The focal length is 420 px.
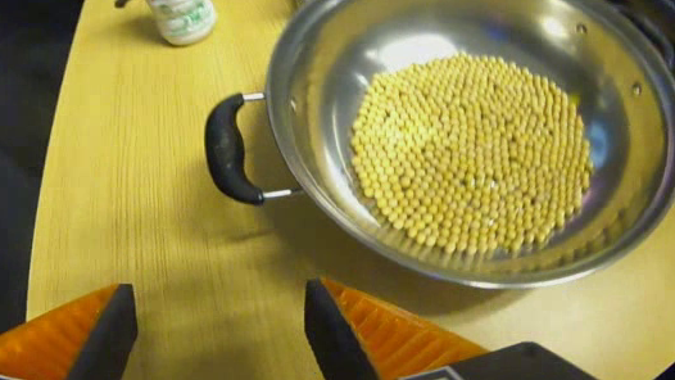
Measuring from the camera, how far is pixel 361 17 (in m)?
0.275

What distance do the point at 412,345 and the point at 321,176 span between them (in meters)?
0.130

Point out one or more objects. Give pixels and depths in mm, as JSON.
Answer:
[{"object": "pot", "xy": [476, 121], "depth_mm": 283}]

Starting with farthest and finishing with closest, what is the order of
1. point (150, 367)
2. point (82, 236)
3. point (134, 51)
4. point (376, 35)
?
point (134, 51), point (376, 35), point (82, 236), point (150, 367)

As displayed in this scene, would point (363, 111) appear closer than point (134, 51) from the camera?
Yes

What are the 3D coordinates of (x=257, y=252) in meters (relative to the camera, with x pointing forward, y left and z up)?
(0.245, 0.046, -0.044)

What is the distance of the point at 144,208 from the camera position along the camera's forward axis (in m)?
0.258

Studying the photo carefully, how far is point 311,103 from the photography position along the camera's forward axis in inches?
9.79

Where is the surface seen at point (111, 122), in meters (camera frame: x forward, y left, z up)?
(0.298, 0.187, 0.059)

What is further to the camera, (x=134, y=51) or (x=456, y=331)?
(x=134, y=51)

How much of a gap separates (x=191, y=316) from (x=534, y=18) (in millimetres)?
348

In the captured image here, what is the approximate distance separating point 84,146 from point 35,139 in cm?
51.2

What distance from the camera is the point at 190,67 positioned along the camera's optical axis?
33.3cm

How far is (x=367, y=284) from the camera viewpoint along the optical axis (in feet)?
0.769

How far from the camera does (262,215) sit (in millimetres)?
258

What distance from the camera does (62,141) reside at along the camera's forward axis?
28.6 centimetres

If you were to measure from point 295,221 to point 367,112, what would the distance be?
0.099 m

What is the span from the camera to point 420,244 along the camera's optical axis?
0.772ft
